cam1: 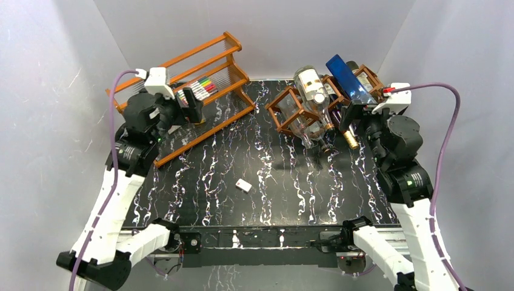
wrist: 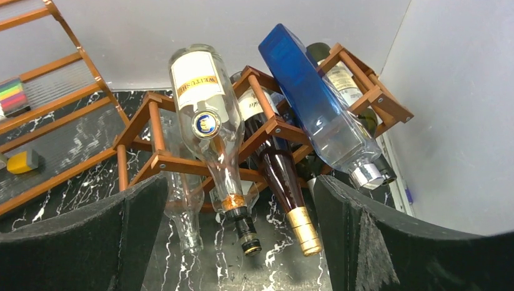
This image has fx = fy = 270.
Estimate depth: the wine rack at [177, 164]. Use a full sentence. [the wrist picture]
The wine rack at [177, 164] is at a depth of 341mm.
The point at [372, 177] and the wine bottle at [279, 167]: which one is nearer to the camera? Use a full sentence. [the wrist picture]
Between the point at [372, 177] and the wine bottle at [279, 167], the lens is nearest to the point at [372, 177].
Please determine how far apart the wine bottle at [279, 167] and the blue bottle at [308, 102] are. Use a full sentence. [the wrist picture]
Going straight from the wine bottle at [279, 167] to the blue bottle at [308, 102] covers 104mm.
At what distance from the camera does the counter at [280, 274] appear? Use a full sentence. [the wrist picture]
The depth of the counter at [280, 274] is 462mm.
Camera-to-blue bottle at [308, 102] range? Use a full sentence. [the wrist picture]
The distance between the lens and the blue bottle at [308, 102] is 380mm.
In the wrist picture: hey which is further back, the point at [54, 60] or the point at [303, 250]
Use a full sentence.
Between the point at [54, 60] and the point at [303, 250], the more distant from the lens is the point at [54, 60].
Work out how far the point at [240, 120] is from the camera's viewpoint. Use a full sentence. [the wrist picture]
The point at [240, 120] lies at roughly 369mm from the camera.
